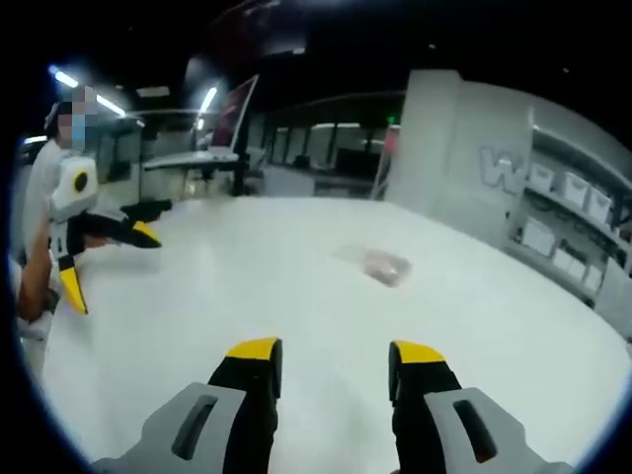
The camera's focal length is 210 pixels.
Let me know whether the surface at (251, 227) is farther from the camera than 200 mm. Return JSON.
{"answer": true}
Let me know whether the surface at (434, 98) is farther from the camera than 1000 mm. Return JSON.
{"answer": true}
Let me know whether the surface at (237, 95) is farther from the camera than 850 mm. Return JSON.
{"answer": false}
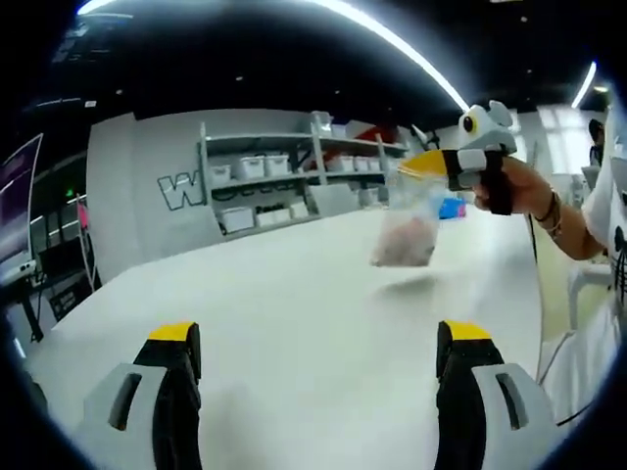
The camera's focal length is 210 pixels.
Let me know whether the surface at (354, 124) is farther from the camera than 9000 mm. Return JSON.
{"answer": false}
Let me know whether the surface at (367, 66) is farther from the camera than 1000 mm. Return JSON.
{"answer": true}
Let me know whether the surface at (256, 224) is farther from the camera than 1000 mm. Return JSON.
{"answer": true}
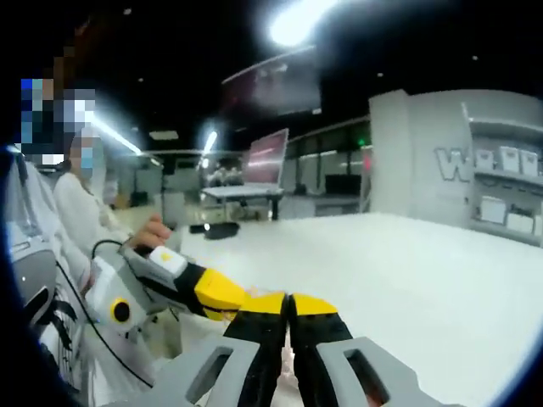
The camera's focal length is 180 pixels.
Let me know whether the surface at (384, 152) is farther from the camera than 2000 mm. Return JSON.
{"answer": true}
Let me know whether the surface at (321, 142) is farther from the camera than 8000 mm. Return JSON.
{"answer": false}
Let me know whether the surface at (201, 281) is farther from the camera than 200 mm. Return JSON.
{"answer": false}
